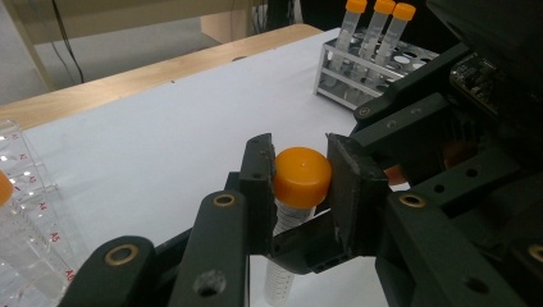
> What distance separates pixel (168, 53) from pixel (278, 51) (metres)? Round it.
1.71 m.
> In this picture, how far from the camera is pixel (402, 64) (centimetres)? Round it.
32 cm.
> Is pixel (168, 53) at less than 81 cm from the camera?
No.
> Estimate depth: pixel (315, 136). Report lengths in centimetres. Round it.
33 cm.
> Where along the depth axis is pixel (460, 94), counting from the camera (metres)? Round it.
0.10 m.
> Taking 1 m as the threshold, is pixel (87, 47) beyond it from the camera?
Yes.
